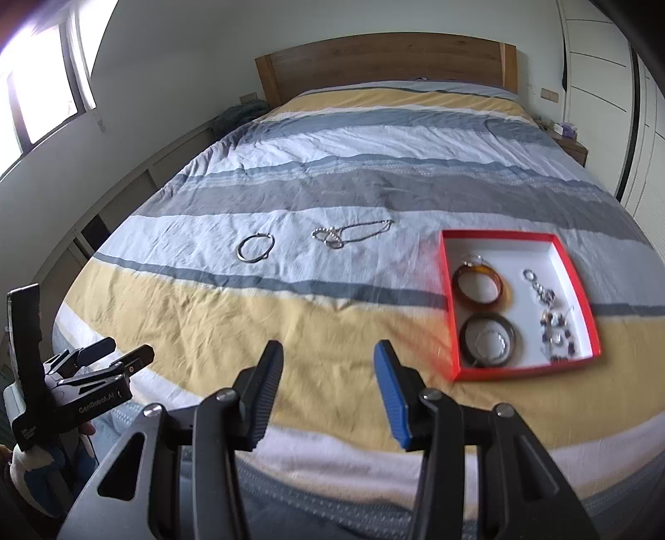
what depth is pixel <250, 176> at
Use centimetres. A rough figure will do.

69 cm

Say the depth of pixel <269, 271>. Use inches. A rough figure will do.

15 in

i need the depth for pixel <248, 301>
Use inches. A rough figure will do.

14 in

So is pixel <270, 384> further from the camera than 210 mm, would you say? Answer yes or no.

no

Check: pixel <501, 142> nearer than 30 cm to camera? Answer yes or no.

no

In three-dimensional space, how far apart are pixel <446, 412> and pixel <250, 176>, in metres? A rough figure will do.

0.76 m

